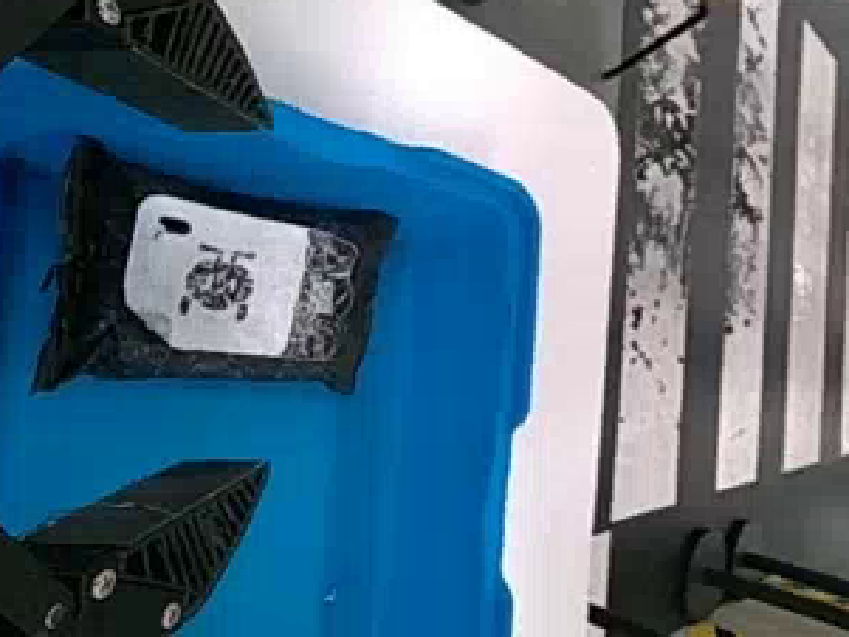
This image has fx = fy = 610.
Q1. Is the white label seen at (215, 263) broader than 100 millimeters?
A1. No

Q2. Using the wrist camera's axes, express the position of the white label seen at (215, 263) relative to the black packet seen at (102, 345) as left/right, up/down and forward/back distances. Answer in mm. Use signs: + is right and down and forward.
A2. [+35, -30, +14]

